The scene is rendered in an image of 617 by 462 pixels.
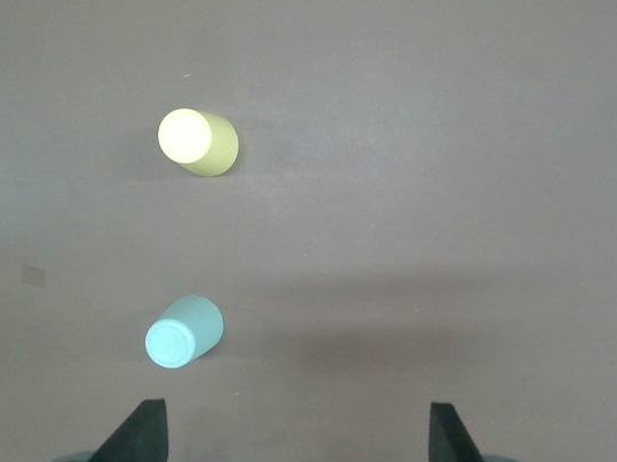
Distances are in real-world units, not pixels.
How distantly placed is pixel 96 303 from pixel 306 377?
11.30 inches

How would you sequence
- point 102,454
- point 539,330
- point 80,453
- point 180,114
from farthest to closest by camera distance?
point 80,453 → point 539,330 → point 180,114 → point 102,454

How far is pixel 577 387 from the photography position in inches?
21.05

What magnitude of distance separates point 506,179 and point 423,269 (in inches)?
5.80

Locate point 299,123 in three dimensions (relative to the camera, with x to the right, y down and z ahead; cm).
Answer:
(-1.1, -12.9, 54.7)

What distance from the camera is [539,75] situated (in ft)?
1.697

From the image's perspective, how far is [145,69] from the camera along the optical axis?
22.04 inches

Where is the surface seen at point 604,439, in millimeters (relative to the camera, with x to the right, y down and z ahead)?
(379, 267, 535)

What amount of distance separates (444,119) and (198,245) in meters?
0.339

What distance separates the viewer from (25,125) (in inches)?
22.73

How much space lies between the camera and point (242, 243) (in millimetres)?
563

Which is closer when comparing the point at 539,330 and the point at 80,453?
the point at 539,330

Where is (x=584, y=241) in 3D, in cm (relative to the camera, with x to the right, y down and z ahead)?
(33.6, 1.2, 52.4)

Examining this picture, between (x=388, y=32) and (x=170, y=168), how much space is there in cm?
31.0

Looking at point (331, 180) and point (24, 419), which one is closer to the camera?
point (331, 180)

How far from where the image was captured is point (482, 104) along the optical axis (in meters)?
0.525

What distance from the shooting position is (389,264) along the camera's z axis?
0.547 m

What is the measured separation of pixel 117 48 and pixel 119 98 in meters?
0.059

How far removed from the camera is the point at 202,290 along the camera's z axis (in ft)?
1.875

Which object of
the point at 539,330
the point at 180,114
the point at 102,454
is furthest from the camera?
the point at 539,330

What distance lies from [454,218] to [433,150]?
0.284 ft

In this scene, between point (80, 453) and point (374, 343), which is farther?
point (80, 453)

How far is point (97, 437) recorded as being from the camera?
59.8 cm
